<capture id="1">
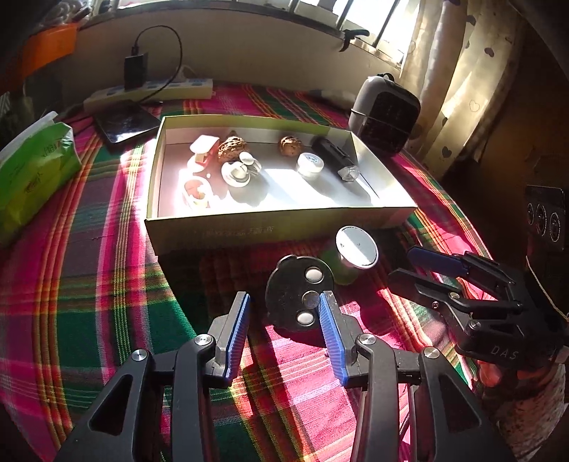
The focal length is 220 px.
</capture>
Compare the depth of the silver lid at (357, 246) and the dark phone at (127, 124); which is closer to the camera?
silver lid
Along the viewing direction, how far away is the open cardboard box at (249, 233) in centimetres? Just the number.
14.1
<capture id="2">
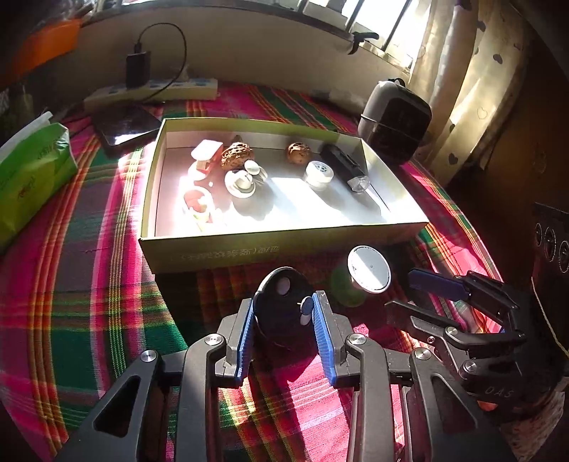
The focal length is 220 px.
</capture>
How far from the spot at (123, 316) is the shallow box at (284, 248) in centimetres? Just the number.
11.0
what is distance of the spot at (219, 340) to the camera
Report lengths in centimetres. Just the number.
7.7
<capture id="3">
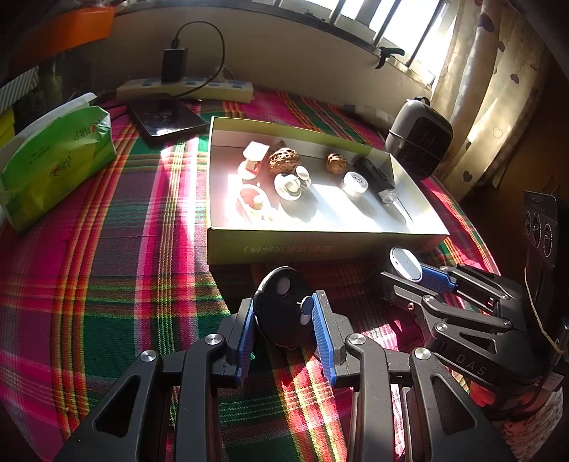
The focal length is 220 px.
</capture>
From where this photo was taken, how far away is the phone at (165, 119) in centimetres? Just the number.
21.2
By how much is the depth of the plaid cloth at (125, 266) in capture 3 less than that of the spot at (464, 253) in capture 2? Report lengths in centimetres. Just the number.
14.0
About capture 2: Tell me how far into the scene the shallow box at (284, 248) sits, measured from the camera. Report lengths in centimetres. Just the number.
13.8
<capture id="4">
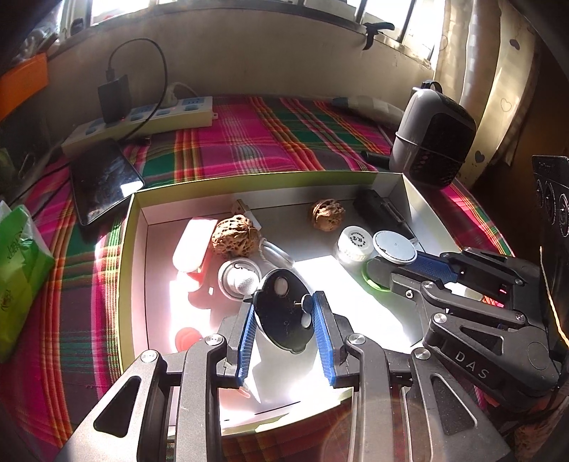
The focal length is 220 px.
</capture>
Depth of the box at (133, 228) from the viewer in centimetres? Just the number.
11.5
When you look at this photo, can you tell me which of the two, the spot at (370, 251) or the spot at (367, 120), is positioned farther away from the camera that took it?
spot at (367, 120)
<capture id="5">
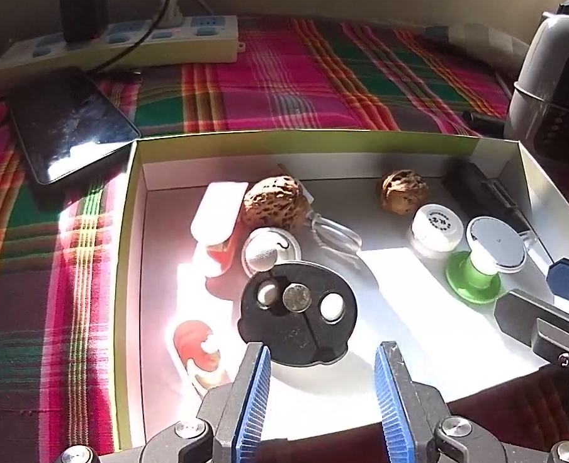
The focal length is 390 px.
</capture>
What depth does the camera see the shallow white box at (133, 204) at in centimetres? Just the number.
16.9
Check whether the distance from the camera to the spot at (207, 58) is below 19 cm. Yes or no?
no
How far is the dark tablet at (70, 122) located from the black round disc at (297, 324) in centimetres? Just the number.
21.5
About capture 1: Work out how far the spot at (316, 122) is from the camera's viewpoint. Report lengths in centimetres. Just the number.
35.9
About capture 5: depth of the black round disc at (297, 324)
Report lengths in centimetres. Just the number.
14.6
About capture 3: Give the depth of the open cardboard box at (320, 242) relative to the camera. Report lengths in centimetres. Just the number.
13.7
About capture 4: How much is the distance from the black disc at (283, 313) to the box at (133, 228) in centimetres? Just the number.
10.6
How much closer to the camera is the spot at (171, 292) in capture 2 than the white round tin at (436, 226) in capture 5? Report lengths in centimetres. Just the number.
6.9
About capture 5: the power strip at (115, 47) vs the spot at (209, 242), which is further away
power strip at (115, 47)
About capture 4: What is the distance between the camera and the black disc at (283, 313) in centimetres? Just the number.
10.9
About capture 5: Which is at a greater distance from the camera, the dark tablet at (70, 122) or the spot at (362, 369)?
dark tablet at (70, 122)
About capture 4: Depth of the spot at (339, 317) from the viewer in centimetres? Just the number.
9.4
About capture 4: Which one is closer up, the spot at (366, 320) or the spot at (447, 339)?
spot at (447, 339)
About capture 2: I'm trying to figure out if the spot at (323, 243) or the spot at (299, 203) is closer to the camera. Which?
spot at (323, 243)
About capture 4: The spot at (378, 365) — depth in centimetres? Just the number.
6.2
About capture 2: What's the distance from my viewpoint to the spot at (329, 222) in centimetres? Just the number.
19.1
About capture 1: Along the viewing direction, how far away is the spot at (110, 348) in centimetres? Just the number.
8.7
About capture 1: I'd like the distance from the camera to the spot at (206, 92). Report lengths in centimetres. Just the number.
30.0
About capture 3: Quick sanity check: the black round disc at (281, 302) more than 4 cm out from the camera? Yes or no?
yes
